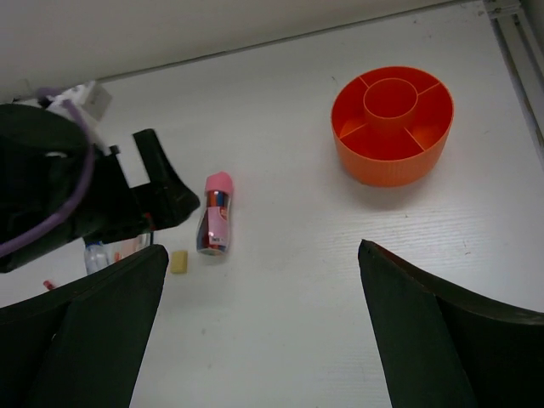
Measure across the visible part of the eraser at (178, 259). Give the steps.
Actual size ≈ 3.5 cm
Opposite edges: (178, 251), (178, 273)
Size in pixels = 273 - 251 = 22 px
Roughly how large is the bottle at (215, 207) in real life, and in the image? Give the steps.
Actual size ≈ 12.7 cm
Opposite edges: (211, 254), (218, 173)
Size in pixels = √((218 - 211)² + (254 - 173)²) = 81 px
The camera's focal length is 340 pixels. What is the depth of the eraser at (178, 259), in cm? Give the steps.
Depth = focal length · actual size / size in pixels = 340 · 3.5 / 22 = 54.1 cm
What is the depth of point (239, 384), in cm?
43.1
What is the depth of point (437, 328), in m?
0.078
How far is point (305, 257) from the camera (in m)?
0.475
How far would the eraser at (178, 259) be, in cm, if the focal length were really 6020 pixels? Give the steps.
Depth = focal length · actual size / size in pixels = 6020 · 3.5 / 22 = 957.7 cm
